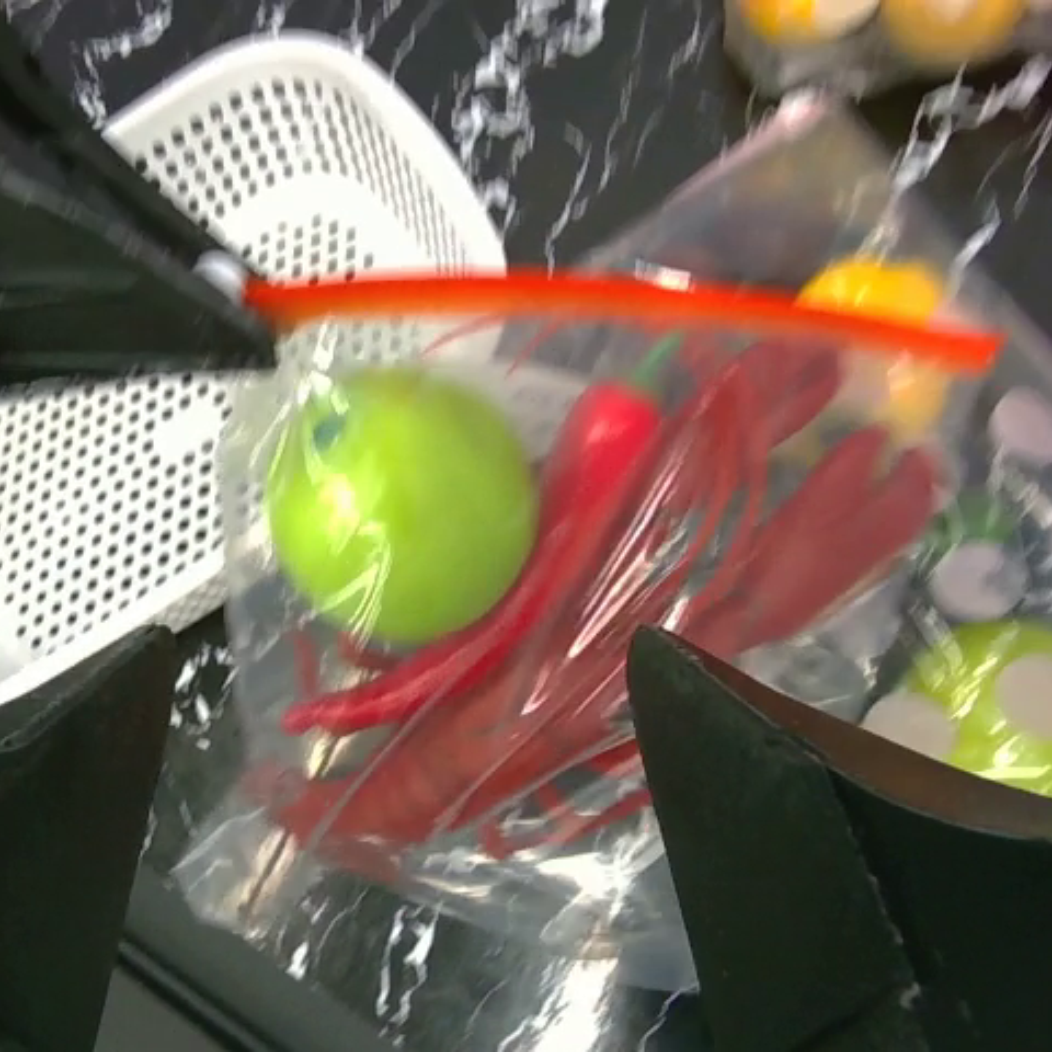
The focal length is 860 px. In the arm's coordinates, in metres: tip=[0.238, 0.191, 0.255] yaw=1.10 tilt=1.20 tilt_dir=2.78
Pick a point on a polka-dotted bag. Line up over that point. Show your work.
Polka-dotted bag: at (1013, 680)
Where the gripper would land: (564, 747)
Offset right in the image ≈ 0.154 m
Offset up in the image ≈ 0.011 m
Image right, in the arm's axes = (cos(yaw), sin(yaw)) = (cos(1.10), sin(1.10)) = (0.454, 0.891)
Image up, in the arm's axes = (-sin(yaw), cos(yaw)) = (-0.891, 0.454)
Move = offset right × image right + offset up × image up = 0.154 × (0.454, 0.891) + 0.011 × (-0.891, 0.454) = (0.060, 0.142) m
New position = tip + move = (0.238, 0.191) + (0.060, 0.142) = (0.298, 0.333) m
Distance to move = √(0.060² + 0.142²) = 0.154 m
Lined up to begin with (within 0.02 m)? 0.154 ≥ 0.02, so no
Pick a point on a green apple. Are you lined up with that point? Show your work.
Green apple: at (399, 500)
Where the gripper would land: (564, 747)
Offset right in the image ≈ -0.016 m
Offset up in the image ≈ 0.048 m
Image right, in the arm's axes = (cos(yaw), sin(yaw)) = (cos(1.10), sin(1.10)) = (0.454, 0.891)
Image up, in the arm's axes = (-sin(yaw), cos(yaw)) = (-0.891, 0.454)
Move = offset right × image right + offset up × image up = -0.016 × (0.454, 0.891) + 0.048 × (-0.891, 0.454) = (-0.050, 0.008) m
New position = tip + move = (0.238, 0.191) + (-0.050, 0.008) = (0.188, 0.199) m
Distance to move = √((-0.050)² + 0.008²) = 0.051 m
Lined up (within 0.02 m)? 0.051 ≥ 0.02, so no
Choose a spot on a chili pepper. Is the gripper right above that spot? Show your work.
Chili pepper: at (595, 450)
Where the gripper would land: (564, 747)
Offset right in the image ≈ 0.031 m
Offset up in the image ≈ 0.071 m
Image right, in the arm's axes = (cos(yaw), sin(yaw)) = (cos(1.10), sin(1.10)) = (0.454, 0.891)
Image up, in the arm's axes = (-sin(yaw), cos(yaw)) = (-0.891, 0.454)
Move = offset right × image right + offset up × image up = 0.031 × (0.454, 0.891) + 0.071 × (-0.891, 0.454) = (-0.049, 0.060) m
New position = tip + move = (0.238, 0.191) + (-0.049, 0.060) = (0.189, 0.251) m
Distance to move = √((-0.049)² + 0.060²) = 0.077 m
Lined up (within 0.02 m)? 0.077 ≥ 0.02, so no
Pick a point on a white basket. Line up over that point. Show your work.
White basket: at (29, 483)
Where the gripper would land: (564, 747)
Offset right in the image ≈ -0.288 m
Offset up in the image ≈ 0.151 m
Image right, in the arm's axes = (cos(yaw), sin(yaw)) = (cos(1.10), sin(1.10)) = (0.454, 0.891)
Image up, in the arm's axes = (-sin(yaw), cos(yaw)) = (-0.891, 0.454)
Move = offset right × image right + offset up × image up = -0.288 × (0.454, 0.891) + 0.151 × (-0.891, 0.454) = (-0.265, -0.188) m
New position = tip + move = (0.238, 0.191) + (-0.265, -0.188) = (-0.027, 0.003) m
Distance to move = √((-0.265)² + (-0.188)²) = 0.325 m
Lined up to begin with (within 0.02 m)? 0.325 ≥ 0.02, so no
